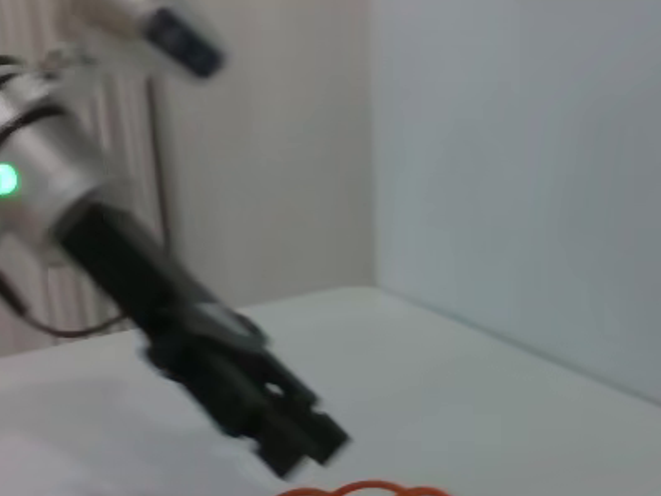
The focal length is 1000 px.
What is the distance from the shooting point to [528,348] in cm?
70.8

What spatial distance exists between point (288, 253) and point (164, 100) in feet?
1.650

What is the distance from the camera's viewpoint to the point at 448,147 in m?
0.758

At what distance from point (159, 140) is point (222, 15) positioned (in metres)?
0.424

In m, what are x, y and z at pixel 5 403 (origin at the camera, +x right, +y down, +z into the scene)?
(-0.219, 0.105, 0.676)

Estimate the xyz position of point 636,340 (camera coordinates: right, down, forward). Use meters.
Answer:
(0.185, 0.056, 0.609)

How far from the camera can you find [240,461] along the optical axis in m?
0.562

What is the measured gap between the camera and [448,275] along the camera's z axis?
0.785 metres

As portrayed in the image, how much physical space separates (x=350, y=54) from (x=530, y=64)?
0.551 m

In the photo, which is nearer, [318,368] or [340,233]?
[318,368]

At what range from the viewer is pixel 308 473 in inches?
21.32

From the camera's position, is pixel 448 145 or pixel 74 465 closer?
pixel 74 465

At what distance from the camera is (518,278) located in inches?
27.77

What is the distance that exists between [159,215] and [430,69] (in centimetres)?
120.7

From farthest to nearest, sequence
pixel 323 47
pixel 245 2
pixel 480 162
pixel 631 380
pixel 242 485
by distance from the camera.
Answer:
pixel 245 2
pixel 323 47
pixel 480 162
pixel 631 380
pixel 242 485

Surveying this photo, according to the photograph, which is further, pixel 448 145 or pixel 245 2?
pixel 245 2

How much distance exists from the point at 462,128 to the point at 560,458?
28.2cm

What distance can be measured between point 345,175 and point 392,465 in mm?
731

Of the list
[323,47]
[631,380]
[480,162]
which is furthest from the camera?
[323,47]

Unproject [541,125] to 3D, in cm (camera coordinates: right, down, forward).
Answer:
(13.6, -7.9, 65.8)

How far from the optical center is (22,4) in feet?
5.517

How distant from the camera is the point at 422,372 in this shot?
682 mm

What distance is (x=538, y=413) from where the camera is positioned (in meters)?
0.601
